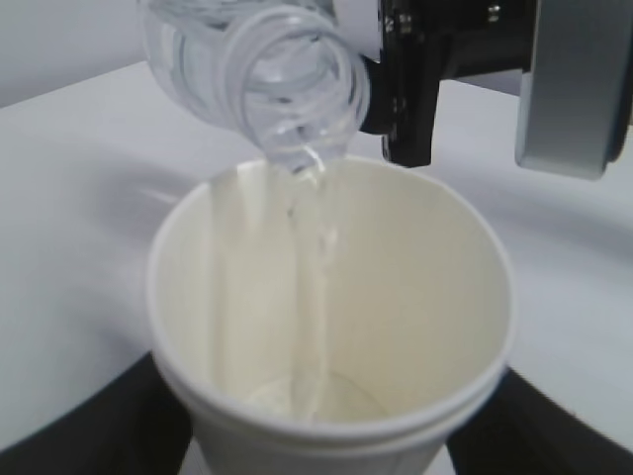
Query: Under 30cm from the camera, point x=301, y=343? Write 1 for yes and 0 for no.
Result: 1
